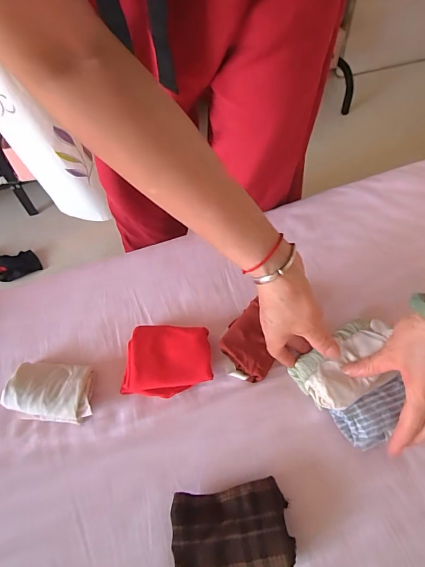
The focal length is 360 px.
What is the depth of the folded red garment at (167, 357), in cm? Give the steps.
Opposite edges: (123, 375), (213, 375)
Real span ≈ 10.6 cm
Span in pixels = 213 − 123 = 90 px
Distance from the camera = focal length × real span / span in pixels = 360 × 10.6 / 90 = 42.4 cm
